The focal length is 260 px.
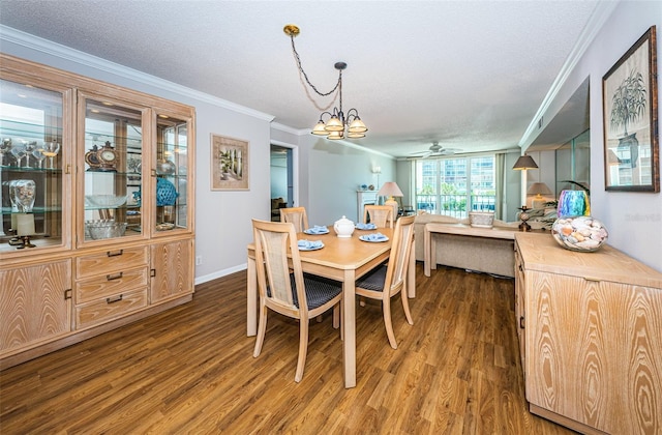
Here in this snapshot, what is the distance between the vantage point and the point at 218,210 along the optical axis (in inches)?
139

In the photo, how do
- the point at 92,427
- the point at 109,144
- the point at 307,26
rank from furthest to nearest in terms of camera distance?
the point at 109,144, the point at 307,26, the point at 92,427

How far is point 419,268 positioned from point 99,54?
4261 millimetres

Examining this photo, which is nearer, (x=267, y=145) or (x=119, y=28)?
(x=119, y=28)

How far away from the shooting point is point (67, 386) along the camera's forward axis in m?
1.58

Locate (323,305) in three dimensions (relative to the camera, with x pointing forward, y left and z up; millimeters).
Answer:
(1741, 51, -575)

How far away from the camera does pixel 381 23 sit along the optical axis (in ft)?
6.16

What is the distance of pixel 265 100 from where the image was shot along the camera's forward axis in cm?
344

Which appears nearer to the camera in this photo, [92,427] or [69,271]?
[92,427]

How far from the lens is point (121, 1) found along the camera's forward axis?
1.68 meters

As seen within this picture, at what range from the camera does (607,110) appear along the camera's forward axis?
65.8 inches

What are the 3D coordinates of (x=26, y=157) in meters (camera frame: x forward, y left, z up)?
(1.88, 2.17, 0.42)

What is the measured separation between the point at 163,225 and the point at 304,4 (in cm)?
226

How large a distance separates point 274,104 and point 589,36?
10.2ft

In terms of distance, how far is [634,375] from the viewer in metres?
1.09

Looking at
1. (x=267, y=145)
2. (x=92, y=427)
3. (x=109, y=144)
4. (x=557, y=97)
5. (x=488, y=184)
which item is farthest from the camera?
(x=488, y=184)

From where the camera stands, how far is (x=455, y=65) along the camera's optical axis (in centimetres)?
251

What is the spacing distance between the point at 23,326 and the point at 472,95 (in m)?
4.67

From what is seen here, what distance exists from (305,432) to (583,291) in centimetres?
143

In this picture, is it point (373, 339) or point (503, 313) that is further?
point (503, 313)

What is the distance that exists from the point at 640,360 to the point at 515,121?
4492 millimetres

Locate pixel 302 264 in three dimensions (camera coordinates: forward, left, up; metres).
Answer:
(1.75, 0.19, -0.31)

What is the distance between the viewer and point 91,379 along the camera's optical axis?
164cm
